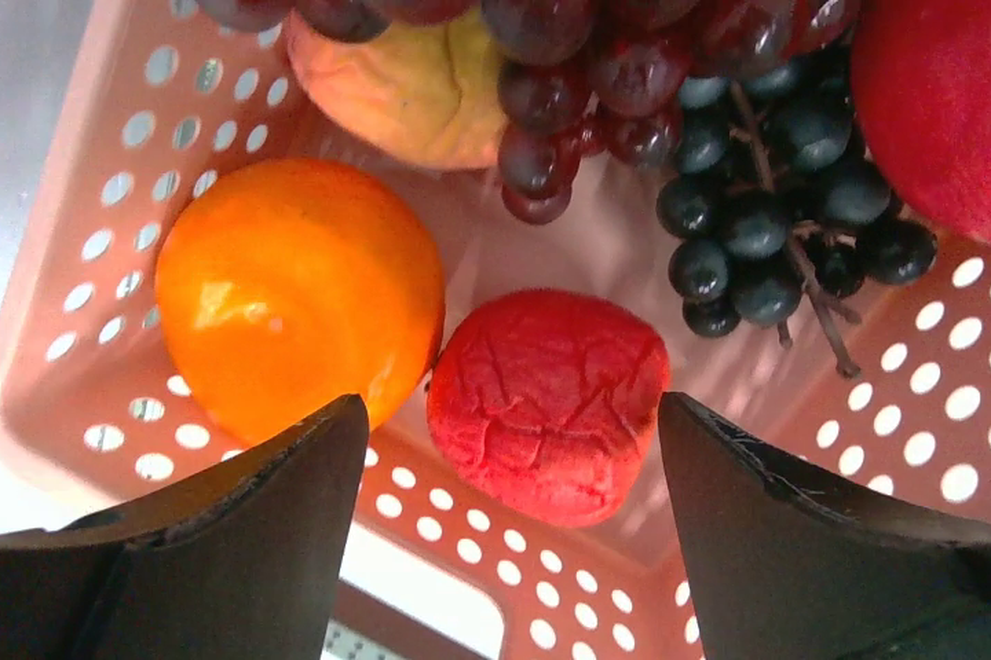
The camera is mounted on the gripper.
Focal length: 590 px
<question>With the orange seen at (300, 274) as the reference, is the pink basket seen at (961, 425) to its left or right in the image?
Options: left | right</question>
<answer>right</answer>
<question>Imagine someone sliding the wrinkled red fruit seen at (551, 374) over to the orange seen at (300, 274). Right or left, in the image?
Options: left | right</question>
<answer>left</answer>
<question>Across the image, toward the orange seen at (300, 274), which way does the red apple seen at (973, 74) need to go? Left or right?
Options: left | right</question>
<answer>left</answer>
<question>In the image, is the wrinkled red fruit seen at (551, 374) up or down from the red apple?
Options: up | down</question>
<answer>down</answer>
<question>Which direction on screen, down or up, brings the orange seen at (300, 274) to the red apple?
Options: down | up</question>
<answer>up</answer>
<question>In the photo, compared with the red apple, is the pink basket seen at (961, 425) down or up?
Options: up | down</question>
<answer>down</answer>
